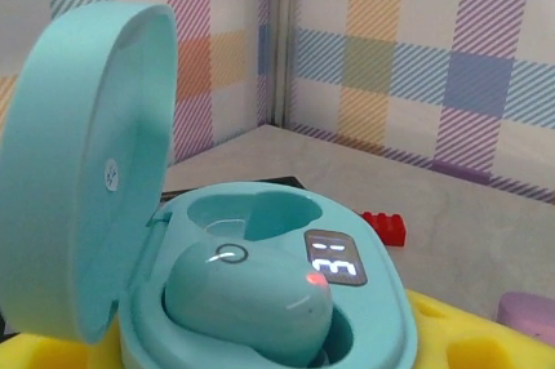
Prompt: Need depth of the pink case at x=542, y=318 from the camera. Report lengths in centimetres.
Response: Maybe 41.2cm.

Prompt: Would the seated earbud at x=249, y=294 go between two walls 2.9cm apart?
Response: yes

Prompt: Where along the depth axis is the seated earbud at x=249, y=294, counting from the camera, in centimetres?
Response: I'd say 6.0cm.

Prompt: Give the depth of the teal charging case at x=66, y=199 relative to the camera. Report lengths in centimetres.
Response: 5.1cm.

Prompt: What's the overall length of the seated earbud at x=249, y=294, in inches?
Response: 0.8in end to end.

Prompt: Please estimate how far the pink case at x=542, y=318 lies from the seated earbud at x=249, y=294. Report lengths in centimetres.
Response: Just about 44.2cm.

